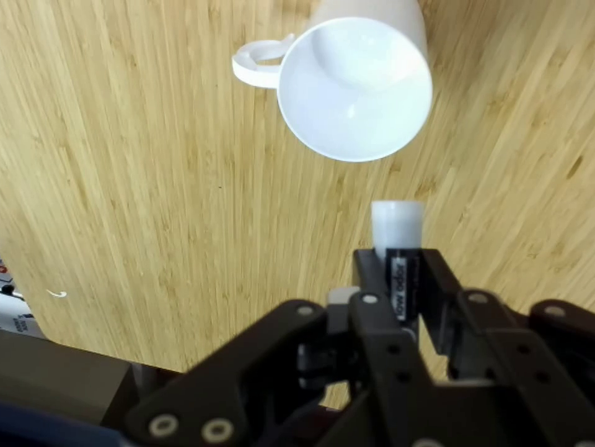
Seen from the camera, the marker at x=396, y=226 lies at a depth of 16 centimeters.
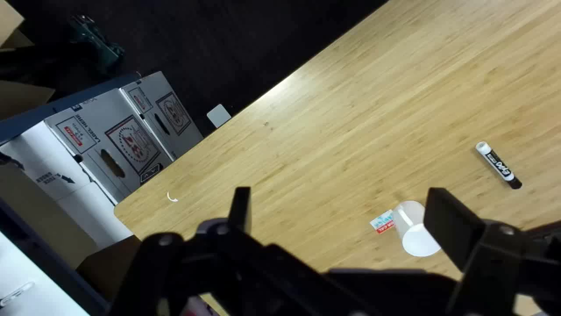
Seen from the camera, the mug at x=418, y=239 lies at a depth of 57 centimeters.
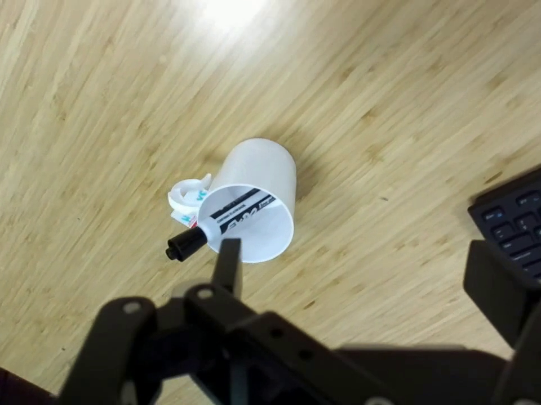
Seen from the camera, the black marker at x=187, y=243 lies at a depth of 29 centimeters.
